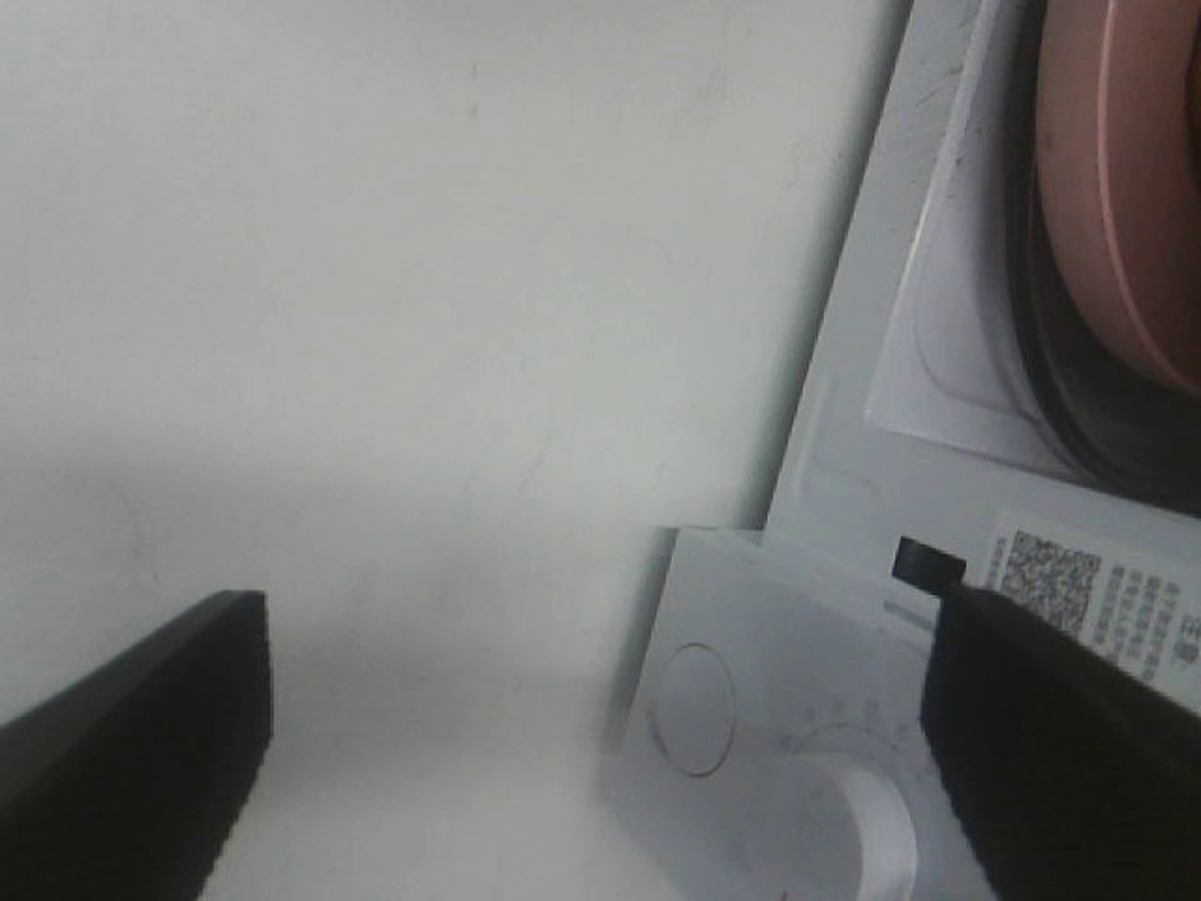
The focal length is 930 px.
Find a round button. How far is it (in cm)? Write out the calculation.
Pixel: (695, 702)
Edges: (676, 766), (714, 652)
Span in the image = sqrt((714 - 676)^2 + (766 - 652)^2) = 120 px
Real span: about 3.8 cm
Depth = focal length * real span / span in the image = 930 * 3.8 / 120 = 29.4 cm
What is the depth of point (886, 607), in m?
0.232
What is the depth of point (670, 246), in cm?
29.7
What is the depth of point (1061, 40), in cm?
26.7
